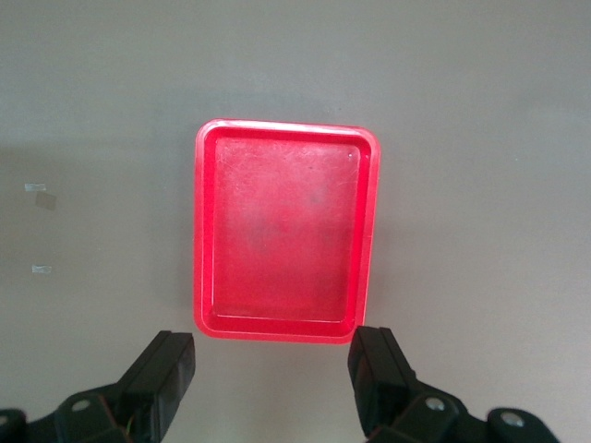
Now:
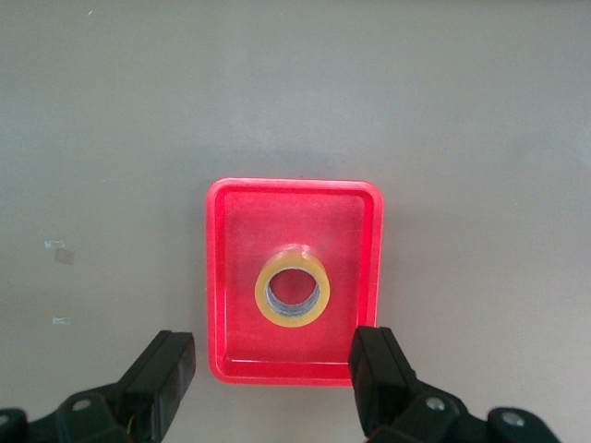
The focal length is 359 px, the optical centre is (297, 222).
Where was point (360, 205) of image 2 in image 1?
[356, 155]
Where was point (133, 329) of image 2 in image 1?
[116, 279]
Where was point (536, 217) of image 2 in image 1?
[536, 174]
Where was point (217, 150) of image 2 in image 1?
[208, 92]
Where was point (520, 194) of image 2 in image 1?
[521, 149]
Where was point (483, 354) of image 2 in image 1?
[477, 316]
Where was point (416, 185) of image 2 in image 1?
[415, 136]
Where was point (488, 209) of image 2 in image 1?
[488, 164]
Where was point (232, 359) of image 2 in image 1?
[218, 313]
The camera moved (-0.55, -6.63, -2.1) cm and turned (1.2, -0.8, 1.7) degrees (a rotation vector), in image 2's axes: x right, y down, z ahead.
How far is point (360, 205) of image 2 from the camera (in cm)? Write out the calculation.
In image 1: (356, 155)
Lens distortion: small
Corrected for the turn = (356, 155) rotated by (-1.2, 0.8, -1.7) degrees = (359, 161)
Parallax in y = 161 − 205 = -44 px
Pixels from centre = 161 − 222 = -61 px
Depth = (focal length × move down − pixels from centre × move ahead) / parallax = (359 × (-6.63) − (-61) × (-2.1)) / (-44) = (-2380.17 − 128.1) / (-44) = -2508.27 / (-44) = 57.0 cm
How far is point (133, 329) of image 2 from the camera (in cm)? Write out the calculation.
In image 1: (116, 279)
Lens distortion: small
Corrected for the turn = (116, 279) rotated by (-1.2, 0.8, -1.7) degrees = (123, 292)
Parallax in y = 292 − 329 = -37 px
Pixels from centre = 292 − 222 = 70 px
Depth = (focal length × move down − pixels from centre × move ahead) / parallax = (359 × (-6.63) − 70 × (-2.1)) / (-37) = (-2380.17 − (-147)) / (-37) = -2233.17 / (-37) = 60.4 cm
